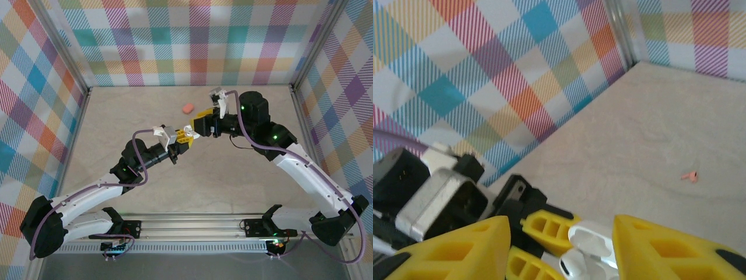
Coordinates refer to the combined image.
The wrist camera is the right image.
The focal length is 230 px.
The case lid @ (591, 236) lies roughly 6 centimetres from the fingertips.
